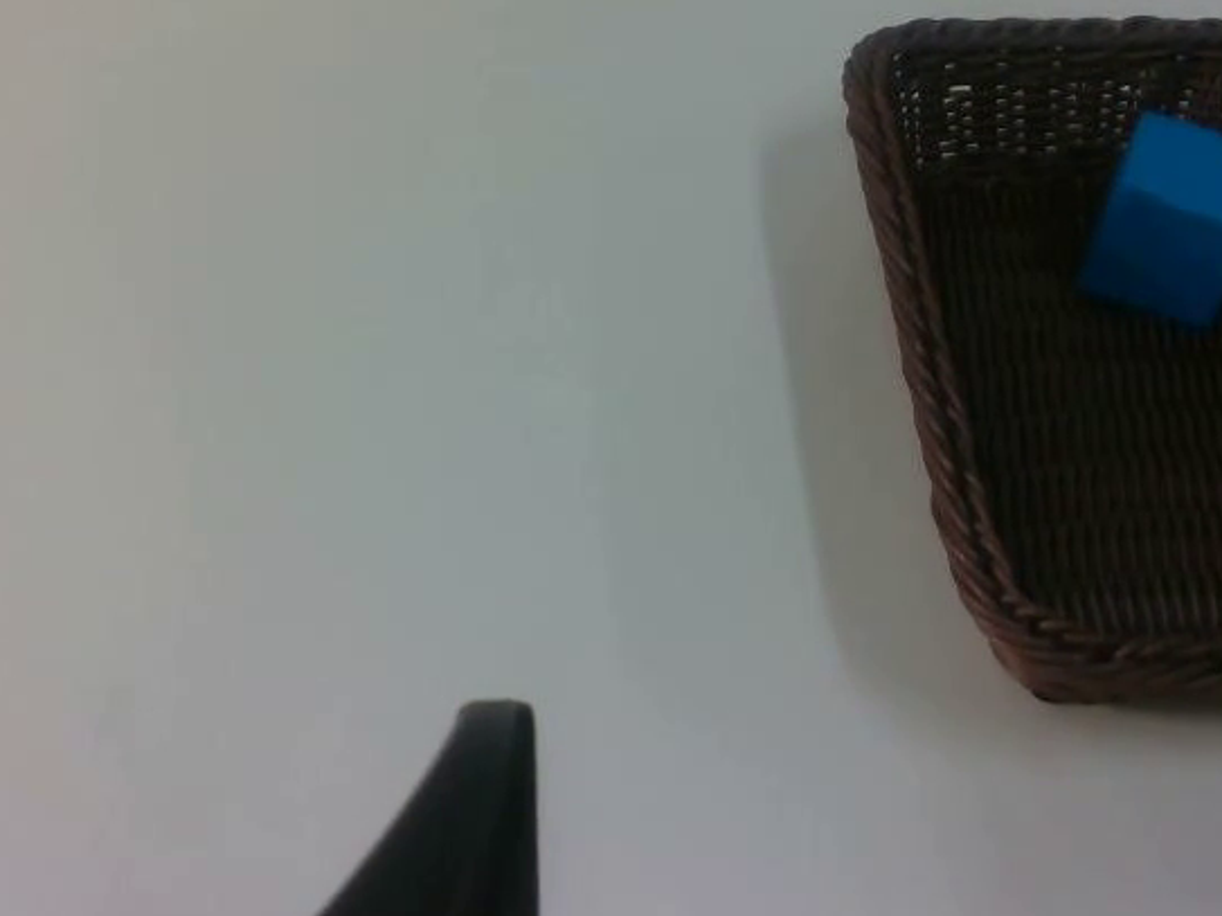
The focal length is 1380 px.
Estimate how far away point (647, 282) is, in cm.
55.6
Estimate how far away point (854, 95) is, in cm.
52.6
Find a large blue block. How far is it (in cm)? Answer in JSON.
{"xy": [1180, 217], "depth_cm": 48.6}
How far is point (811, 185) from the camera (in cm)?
59.4
